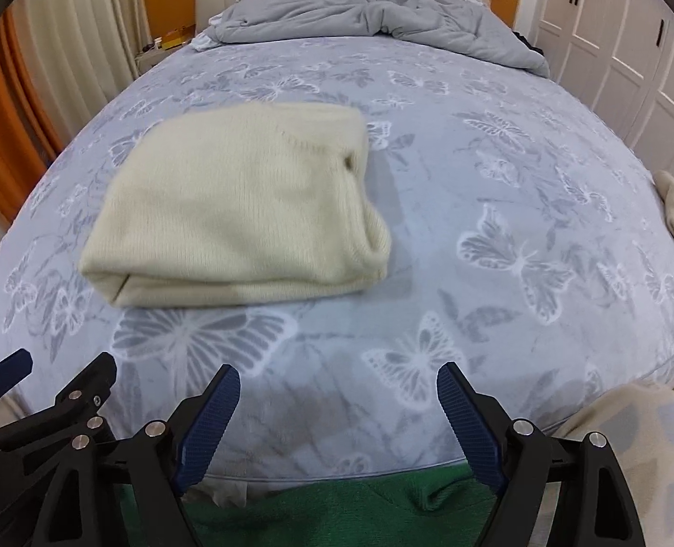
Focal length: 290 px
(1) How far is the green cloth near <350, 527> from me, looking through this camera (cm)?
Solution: 12.9 centimeters.
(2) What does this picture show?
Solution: A folded cream knitted garment lies on a bed with a butterfly-patterned sheet, with black robot grippers in the foreground.
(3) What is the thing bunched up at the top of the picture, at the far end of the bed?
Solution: It's a rumpled grey duvet.
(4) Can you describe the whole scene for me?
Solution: A bed is covered with a pale grey-blue sheet printed with white butterflies and leaves, and a folded cream knit garment rests on it. A rumpled grey duvet is pushed to the far end, with curtains on the left and white cabinet doors on the right. Black gripper fingers with dark blue pads reach in from the bottom, above some green fabric.
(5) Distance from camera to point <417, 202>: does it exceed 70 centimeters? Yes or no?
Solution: No.
